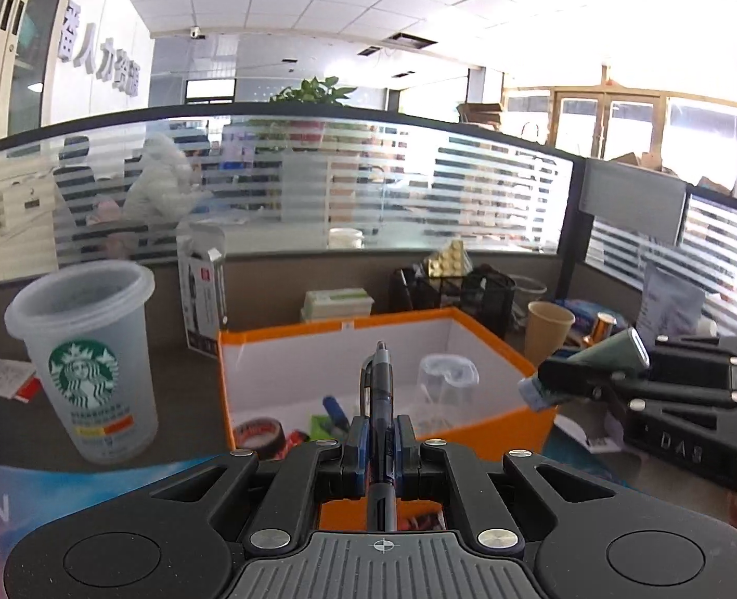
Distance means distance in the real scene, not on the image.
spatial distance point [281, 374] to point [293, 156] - 304 mm
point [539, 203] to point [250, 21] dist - 4488 mm
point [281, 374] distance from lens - 422 mm
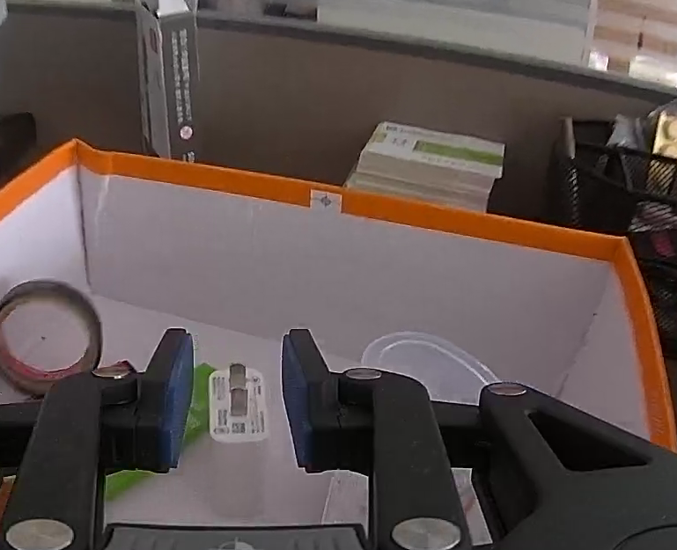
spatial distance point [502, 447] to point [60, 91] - 557 mm
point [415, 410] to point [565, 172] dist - 327 mm
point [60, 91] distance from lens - 534 mm
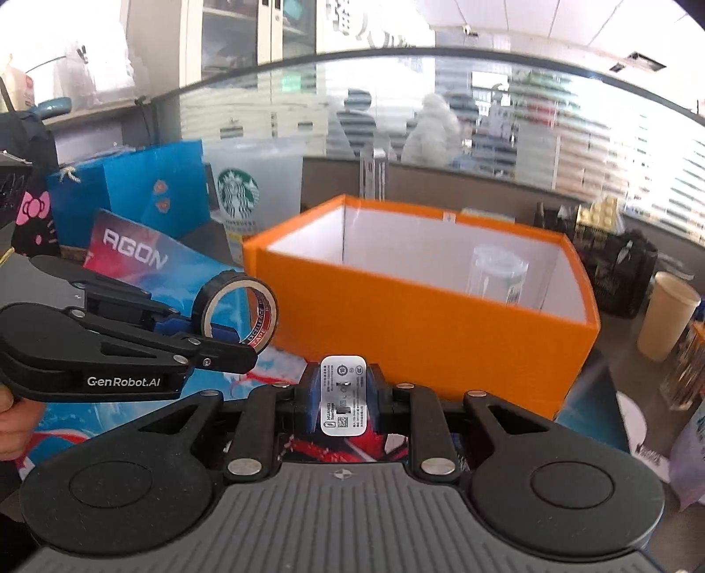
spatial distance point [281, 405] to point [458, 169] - 528 mm
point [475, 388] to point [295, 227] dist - 238 mm
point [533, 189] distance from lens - 447 mm
